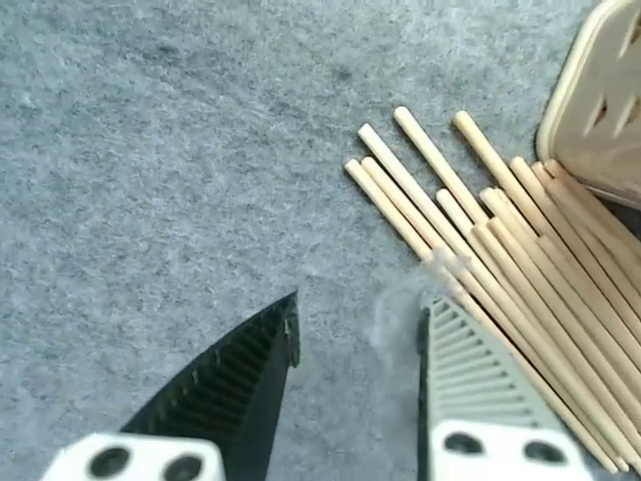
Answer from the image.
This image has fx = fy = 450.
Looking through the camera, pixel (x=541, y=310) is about 19.1 cm away.
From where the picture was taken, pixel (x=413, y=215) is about 18.4 cm away.
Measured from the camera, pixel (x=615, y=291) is 18.9 cm away.
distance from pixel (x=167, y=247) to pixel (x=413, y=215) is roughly 10.4 cm
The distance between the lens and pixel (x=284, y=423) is 21.2 cm.
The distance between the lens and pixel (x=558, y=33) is 17.3 cm.
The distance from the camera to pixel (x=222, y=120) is 18.0 cm.
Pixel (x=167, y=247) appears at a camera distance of 19.2 cm.
